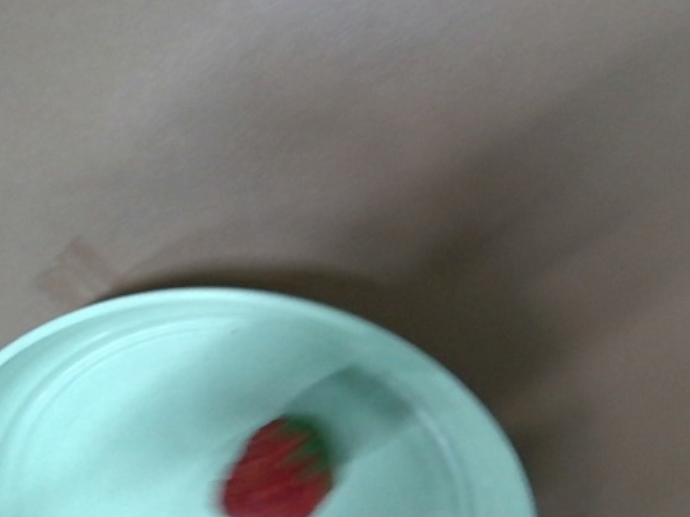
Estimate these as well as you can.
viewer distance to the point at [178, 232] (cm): 19
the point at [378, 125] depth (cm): 19
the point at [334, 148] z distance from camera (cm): 19
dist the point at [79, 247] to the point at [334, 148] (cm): 8
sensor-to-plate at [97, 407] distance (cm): 20
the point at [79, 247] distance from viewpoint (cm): 20
